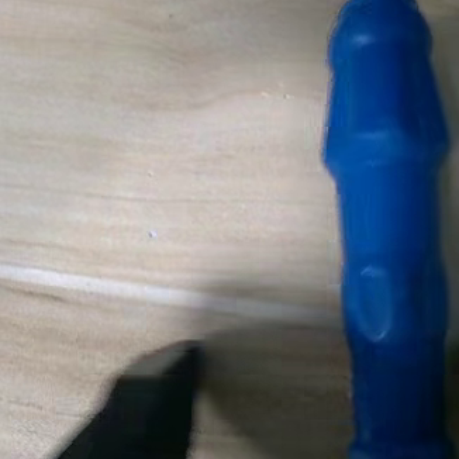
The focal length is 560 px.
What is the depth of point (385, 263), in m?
0.089
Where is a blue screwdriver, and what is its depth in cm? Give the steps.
Position in the image: (386, 130)
Edge pixels: (344, 317), (447, 315)
Apparent span = √((447 - 344)² + (317 - 315)²) = 103 px
Real span ≈ 1.7 cm
Distance = focal length × real span / apparent span = 560 × 1.7 / 103 = 9.2 cm
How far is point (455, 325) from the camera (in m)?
0.102
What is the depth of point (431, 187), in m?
0.091
